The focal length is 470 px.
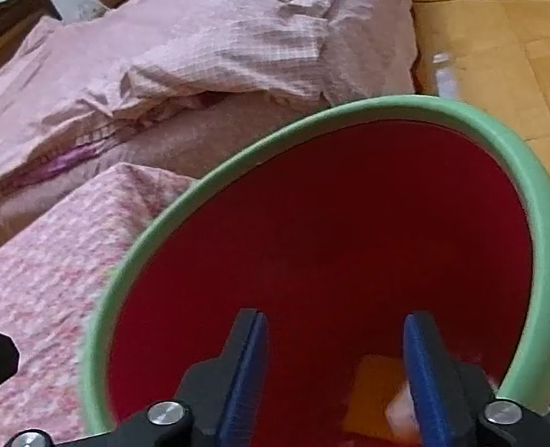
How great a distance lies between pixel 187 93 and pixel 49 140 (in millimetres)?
400

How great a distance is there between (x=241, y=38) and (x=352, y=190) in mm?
455

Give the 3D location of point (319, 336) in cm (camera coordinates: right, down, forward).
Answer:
(3.6, 9.4, 38.4)

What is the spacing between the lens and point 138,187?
0.463m

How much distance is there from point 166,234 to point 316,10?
59.2cm

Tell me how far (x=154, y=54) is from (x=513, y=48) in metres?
1.113

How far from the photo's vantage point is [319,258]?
13.65 inches

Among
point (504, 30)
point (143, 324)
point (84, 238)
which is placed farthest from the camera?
point (504, 30)

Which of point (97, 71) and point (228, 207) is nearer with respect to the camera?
point (228, 207)

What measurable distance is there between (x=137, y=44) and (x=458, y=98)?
898mm

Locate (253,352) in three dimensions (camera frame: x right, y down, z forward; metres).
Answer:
(-0.005, 0.029, 0.104)

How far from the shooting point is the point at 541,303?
13.7cm

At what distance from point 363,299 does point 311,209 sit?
0.101 meters

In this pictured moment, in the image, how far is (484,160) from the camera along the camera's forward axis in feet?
0.675

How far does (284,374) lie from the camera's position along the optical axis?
1.216ft

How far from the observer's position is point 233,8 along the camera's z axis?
0.707 metres

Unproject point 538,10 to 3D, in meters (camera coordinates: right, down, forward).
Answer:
(0.914, -0.755, 1.366)

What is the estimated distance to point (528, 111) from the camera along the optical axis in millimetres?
1051

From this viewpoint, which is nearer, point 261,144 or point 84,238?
point 261,144

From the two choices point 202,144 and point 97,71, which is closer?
point 202,144

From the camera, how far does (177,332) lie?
0.977 feet

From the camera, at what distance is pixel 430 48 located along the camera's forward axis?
1.489 m

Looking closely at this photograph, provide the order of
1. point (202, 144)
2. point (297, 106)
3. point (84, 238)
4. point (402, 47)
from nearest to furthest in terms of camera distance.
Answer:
point (84, 238) → point (297, 106) → point (202, 144) → point (402, 47)
